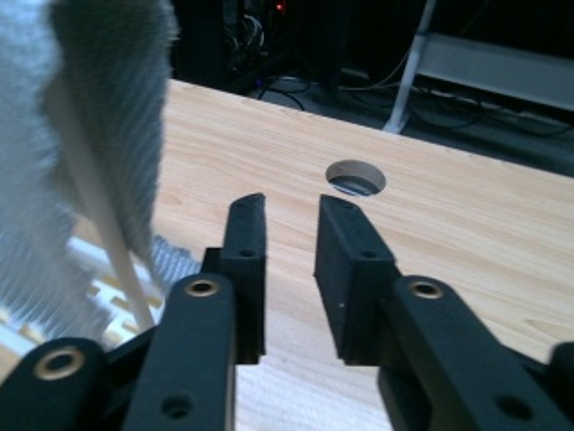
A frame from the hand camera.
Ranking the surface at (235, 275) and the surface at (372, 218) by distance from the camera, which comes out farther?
The surface at (372, 218).
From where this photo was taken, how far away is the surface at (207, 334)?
0.058 metres.
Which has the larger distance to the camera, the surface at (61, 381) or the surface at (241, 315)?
The surface at (241, 315).
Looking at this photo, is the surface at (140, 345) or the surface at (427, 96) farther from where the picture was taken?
The surface at (427, 96).
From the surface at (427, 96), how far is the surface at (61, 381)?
1.982 metres.
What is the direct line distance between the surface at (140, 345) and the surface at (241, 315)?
0.021 metres.
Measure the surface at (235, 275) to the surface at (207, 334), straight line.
0.019 metres.
